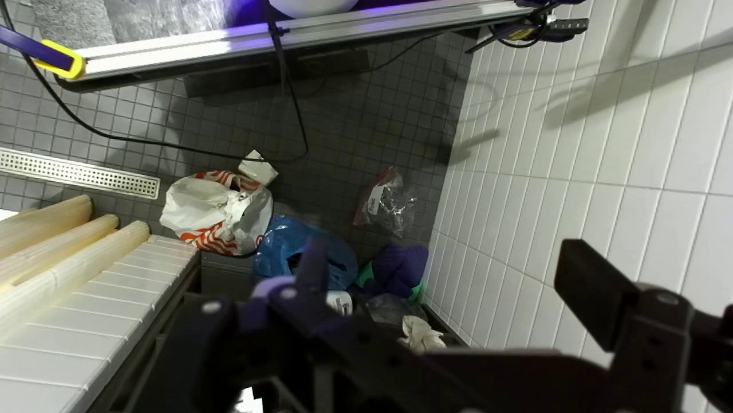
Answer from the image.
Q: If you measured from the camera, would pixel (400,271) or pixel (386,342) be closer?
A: I'd say pixel (386,342).
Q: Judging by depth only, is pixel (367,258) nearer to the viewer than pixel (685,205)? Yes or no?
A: no
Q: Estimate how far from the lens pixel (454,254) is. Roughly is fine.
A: Approximately 1.4m.
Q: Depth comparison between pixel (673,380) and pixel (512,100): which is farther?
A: Pixel (512,100) is further away.
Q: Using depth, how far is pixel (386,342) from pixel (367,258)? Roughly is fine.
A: Best guess: 1.5m.
